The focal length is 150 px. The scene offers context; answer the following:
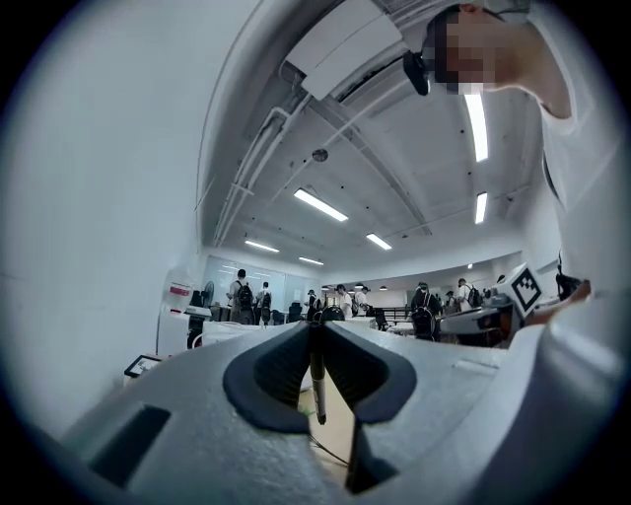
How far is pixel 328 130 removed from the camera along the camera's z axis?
2050 millimetres

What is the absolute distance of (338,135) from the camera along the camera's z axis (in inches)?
84.80

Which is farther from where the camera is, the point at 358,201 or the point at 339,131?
the point at 358,201

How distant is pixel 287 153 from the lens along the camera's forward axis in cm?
254.8

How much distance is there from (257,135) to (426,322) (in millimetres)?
3320

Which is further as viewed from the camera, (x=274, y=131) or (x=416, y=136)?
(x=416, y=136)

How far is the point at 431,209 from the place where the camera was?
3.422 metres

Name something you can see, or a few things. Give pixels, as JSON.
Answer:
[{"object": "pen", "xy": [315, 380]}]

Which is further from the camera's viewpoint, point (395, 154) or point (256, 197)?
point (256, 197)

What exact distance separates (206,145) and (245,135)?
60.13 inches

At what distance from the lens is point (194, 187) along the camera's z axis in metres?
1.243

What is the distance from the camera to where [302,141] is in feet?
7.517

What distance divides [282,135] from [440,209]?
425.6 cm

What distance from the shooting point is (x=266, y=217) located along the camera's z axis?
4858 millimetres

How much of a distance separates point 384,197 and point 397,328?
9.958 ft

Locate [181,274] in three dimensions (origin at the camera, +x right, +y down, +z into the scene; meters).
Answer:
(-1.396, 0.261, 1.227)

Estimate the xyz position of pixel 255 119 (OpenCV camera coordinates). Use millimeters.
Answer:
(-950, -2049, 1804)

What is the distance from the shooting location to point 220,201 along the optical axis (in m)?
3.503
